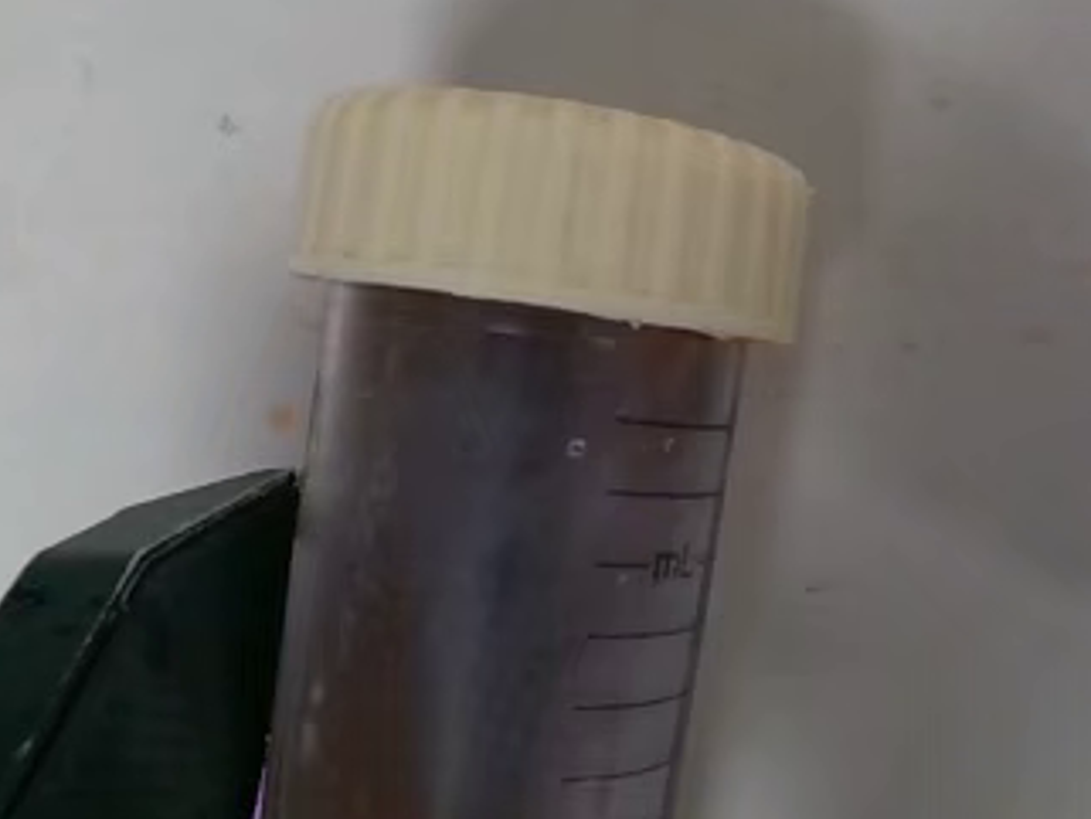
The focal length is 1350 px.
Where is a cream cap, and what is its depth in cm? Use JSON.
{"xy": [501, 195], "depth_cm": 7.6}
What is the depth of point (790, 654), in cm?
10.3
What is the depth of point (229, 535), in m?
0.087
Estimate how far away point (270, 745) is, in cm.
8.7
